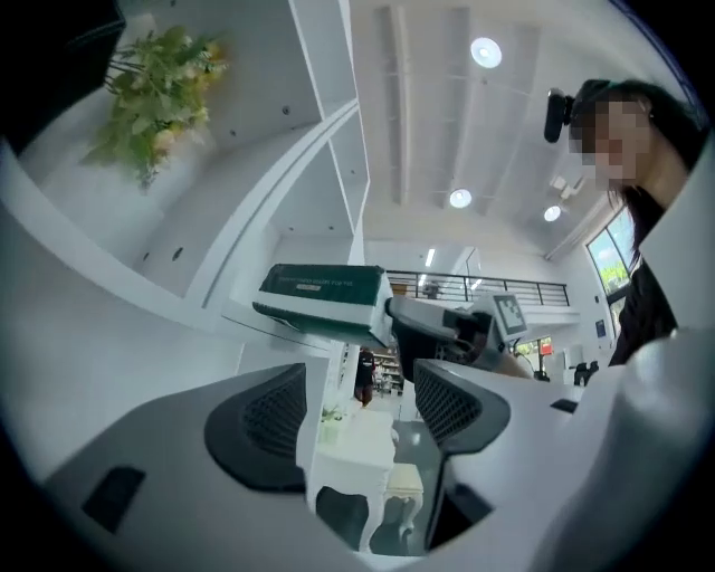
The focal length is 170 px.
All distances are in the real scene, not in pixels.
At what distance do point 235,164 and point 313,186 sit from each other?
174 mm

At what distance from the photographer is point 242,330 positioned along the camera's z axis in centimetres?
13.4

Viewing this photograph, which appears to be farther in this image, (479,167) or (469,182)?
(469,182)

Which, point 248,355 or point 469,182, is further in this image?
point 469,182

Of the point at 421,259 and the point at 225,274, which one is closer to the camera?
the point at 225,274

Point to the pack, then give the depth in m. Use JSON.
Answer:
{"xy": [325, 296], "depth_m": 0.169}

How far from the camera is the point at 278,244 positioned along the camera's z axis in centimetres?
49.4

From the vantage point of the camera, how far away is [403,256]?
238.35 inches

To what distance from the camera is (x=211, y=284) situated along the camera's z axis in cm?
10.0

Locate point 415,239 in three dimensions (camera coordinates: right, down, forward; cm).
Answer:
(193.3, -150.0, 551.3)

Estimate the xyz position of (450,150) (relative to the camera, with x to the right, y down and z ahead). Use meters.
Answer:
(2.537, -3.672, 3.581)

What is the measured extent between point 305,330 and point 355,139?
0.601 m

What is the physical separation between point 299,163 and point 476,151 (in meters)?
5.767

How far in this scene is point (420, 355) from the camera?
7.67 inches

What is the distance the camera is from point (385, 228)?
5.751 meters

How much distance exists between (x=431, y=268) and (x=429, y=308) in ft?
21.657

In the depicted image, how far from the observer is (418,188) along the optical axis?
188.64 inches

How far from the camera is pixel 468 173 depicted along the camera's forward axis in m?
3.949
